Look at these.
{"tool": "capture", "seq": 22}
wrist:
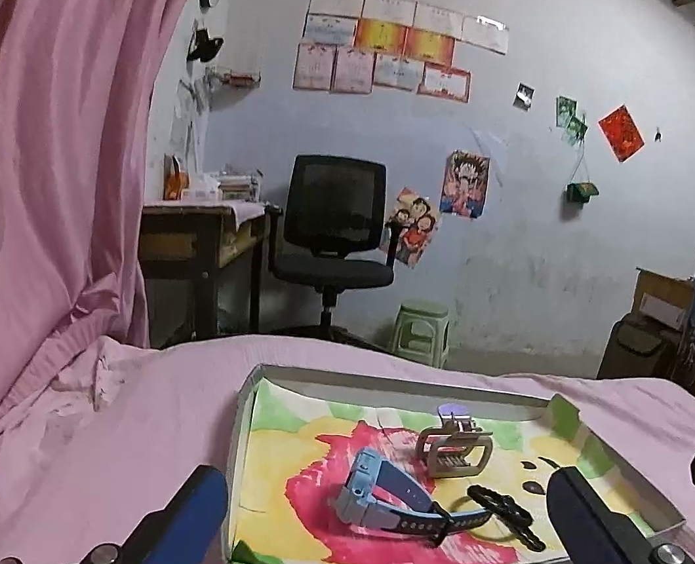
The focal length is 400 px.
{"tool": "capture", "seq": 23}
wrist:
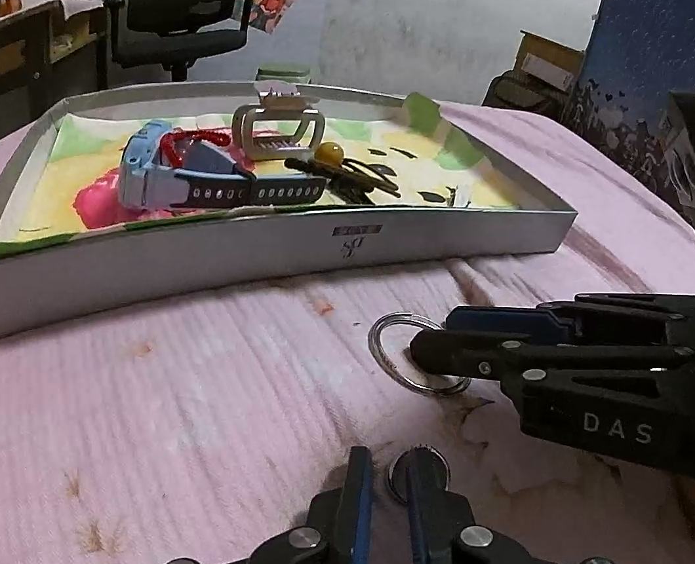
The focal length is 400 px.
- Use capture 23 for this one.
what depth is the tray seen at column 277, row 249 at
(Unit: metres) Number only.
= 0.16
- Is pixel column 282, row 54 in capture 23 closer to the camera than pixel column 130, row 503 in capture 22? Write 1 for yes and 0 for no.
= 0
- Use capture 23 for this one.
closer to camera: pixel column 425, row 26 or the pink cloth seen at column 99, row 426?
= pink cloth seen at column 99, row 426
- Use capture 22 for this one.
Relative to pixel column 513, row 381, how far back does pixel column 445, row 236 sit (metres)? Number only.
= 1.57
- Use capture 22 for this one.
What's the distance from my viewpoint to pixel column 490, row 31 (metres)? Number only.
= 1.98
